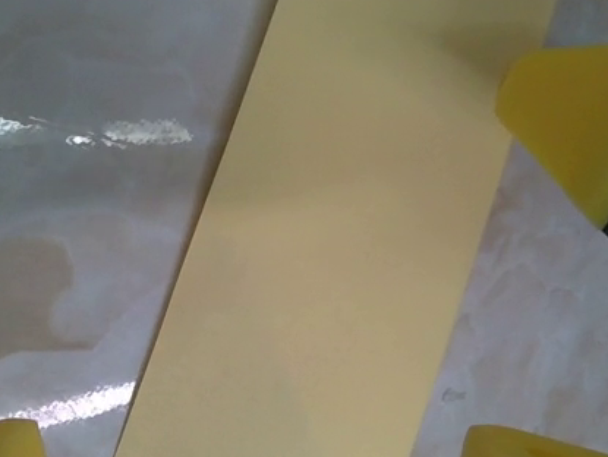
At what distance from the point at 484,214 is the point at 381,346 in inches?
2.24

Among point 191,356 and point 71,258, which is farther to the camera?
point 191,356

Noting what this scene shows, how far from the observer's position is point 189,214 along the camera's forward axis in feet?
0.412

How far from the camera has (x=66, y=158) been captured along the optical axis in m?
0.106

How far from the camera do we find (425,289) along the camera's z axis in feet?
0.609

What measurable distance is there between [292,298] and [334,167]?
35 millimetres

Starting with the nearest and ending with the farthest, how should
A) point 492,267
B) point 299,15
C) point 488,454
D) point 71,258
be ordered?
1. point 488,454
2. point 71,258
3. point 299,15
4. point 492,267

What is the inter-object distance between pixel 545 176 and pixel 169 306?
15.1 cm

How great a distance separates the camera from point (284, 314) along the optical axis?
5.91 inches

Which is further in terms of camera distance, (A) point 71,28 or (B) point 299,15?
(B) point 299,15

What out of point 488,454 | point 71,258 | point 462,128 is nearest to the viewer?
point 488,454

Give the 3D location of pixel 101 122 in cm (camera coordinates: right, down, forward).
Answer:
(-3.9, -2.1, 10.9)

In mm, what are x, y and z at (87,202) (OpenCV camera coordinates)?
(-43, -5, 110)

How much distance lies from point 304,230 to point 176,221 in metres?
0.037

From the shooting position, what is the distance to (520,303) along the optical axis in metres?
0.225

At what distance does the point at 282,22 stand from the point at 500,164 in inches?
3.89

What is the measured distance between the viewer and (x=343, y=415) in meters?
0.174

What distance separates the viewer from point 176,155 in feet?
0.395

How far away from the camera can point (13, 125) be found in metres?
0.099

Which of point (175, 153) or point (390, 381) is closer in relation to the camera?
point (175, 153)

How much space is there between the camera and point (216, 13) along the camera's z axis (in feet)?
0.392

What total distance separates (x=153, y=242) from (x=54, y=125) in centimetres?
3.2

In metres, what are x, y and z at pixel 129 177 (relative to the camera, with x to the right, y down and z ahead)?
(-0.035, -0.010, 0.115)
